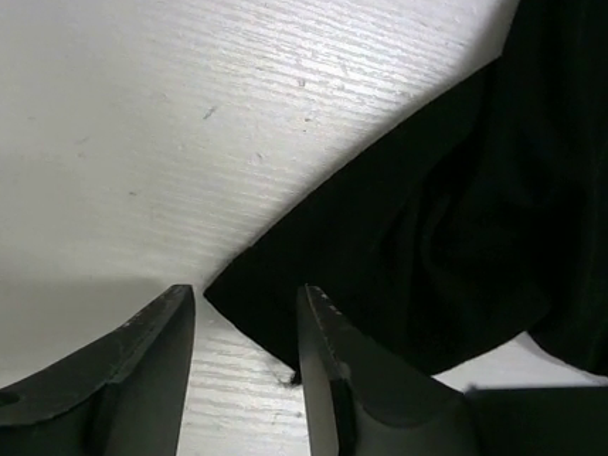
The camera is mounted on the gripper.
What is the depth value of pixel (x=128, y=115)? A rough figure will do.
Depth: 15 centimeters.

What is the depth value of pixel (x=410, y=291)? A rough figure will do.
Depth: 18 centimeters.

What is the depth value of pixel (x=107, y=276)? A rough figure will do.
Depth: 15 centimeters.

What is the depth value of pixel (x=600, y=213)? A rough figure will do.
Depth: 21 centimeters.

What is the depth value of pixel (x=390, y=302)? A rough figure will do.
Depth: 18 centimeters.

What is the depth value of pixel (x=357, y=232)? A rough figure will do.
Depth: 17 centimeters.

